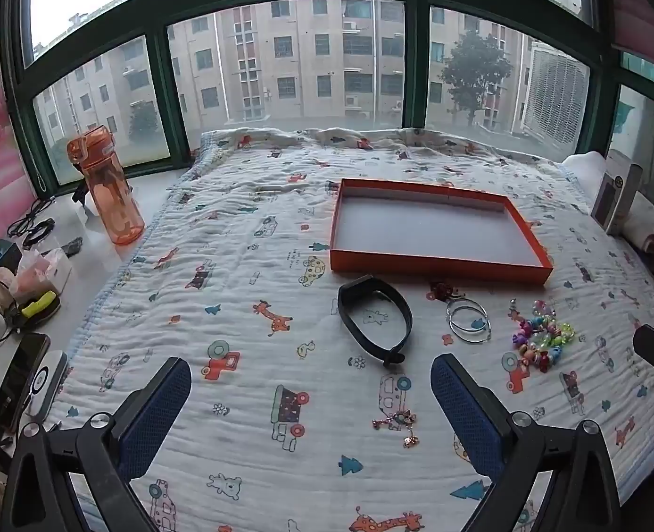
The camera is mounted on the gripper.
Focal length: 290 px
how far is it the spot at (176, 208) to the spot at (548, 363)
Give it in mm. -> 595
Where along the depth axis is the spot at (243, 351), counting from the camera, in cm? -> 26.0
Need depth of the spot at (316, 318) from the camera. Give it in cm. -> 29.2
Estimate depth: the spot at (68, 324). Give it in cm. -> 28.9
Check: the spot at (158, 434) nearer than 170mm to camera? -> yep
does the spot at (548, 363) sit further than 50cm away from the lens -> nope
